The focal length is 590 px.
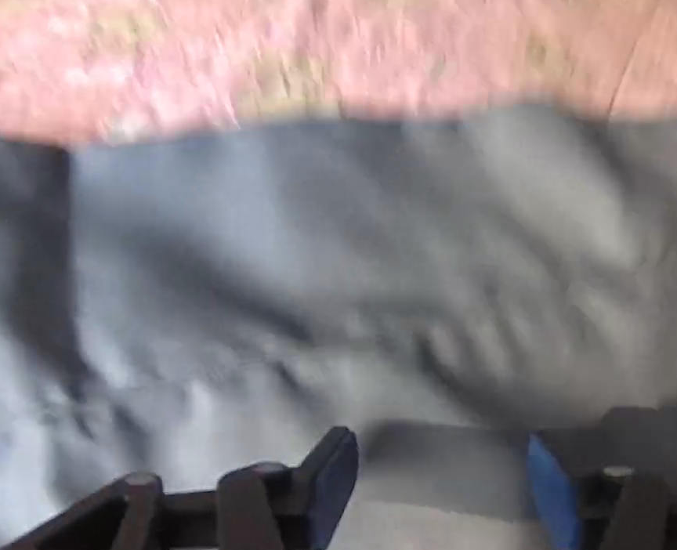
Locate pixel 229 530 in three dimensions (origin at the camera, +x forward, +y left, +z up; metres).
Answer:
(0.078, 0.017, -0.037)

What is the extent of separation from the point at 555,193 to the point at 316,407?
14.8 centimetres

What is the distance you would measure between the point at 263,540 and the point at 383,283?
0.139 meters

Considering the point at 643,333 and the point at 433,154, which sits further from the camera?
the point at 433,154

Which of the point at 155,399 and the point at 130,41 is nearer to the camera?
the point at 155,399

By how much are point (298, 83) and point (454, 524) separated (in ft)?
0.712

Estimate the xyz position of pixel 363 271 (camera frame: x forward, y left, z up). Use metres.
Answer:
(0.210, -0.009, 0.001)

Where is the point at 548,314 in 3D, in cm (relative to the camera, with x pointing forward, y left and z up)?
(20.8, -7.9, -1.5)

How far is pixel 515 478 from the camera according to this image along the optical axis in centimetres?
16.8

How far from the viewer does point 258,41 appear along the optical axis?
30.1 centimetres

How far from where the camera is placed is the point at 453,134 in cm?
25.6

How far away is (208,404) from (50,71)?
22.2 centimetres

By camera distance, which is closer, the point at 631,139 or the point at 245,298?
the point at 245,298

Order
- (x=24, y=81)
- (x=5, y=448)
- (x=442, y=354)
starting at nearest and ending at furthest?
(x=5, y=448) < (x=442, y=354) < (x=24, y=81)

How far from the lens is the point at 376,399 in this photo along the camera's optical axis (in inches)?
6.98

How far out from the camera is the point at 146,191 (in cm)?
22.3

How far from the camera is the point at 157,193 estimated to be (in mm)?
222

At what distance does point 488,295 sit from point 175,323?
4.40 inches

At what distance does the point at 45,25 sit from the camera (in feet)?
0.999

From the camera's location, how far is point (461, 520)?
0.159 meters

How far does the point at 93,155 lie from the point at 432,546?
20.0 cm

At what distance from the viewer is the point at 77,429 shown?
0.157 m

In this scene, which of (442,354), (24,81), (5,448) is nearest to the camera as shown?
(5,448)
